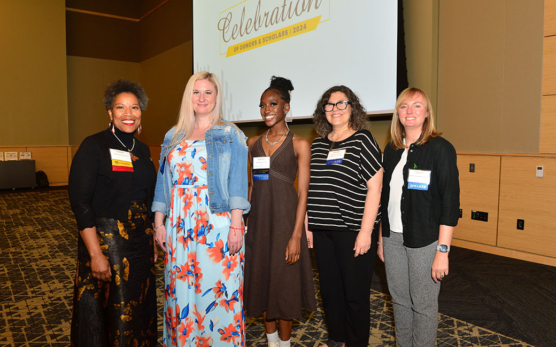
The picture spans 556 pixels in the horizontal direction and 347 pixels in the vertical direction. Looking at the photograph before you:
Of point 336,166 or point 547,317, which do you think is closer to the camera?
point 336,166

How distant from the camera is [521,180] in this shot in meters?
3.88

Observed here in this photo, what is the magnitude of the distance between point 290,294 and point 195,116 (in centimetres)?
104

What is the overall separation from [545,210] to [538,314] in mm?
1434

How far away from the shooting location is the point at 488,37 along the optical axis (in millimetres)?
4012

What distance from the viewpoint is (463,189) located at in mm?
4344

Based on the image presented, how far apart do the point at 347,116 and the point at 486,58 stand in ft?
9.52

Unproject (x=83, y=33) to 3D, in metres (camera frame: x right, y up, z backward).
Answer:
(-5.42, 3.90, -10.70)

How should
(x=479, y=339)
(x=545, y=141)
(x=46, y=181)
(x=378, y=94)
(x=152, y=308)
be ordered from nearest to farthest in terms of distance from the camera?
(x=152, y=308) < (x=479, y=339) < (x=545, y=141) < (x=378, y=94) < (x=46, y=181)

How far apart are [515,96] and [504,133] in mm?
385

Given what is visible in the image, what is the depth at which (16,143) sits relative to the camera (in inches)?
377

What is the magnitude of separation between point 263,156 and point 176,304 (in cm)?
86

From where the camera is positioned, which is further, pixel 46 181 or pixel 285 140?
pixel 46 181

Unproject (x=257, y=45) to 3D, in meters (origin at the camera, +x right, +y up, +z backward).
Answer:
(-0.31, 1.94, -5.80)

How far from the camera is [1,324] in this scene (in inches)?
99.6

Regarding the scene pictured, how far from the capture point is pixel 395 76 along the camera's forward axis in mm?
4203

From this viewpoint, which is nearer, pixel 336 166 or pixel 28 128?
pixel 336 166

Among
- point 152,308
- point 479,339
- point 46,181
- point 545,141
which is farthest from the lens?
point 46,181

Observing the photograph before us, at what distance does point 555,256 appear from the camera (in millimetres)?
3676

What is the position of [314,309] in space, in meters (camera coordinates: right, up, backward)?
(0.20, -0.74, -2.08)

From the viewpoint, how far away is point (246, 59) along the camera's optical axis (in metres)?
6.05

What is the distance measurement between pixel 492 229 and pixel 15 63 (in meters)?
10.8

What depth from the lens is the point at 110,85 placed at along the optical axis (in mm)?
1867
